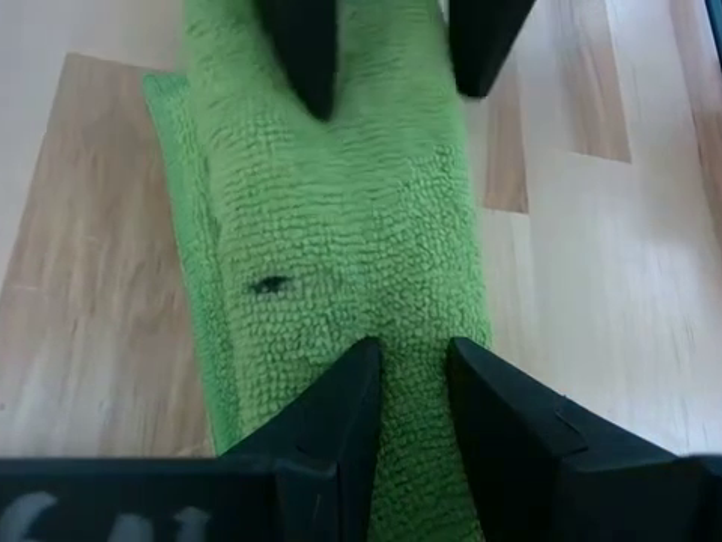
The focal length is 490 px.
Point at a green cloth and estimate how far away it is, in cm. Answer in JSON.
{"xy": [327, 205], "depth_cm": 11.6}
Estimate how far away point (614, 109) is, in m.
0.176
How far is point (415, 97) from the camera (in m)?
0.130
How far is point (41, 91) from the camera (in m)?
0.123
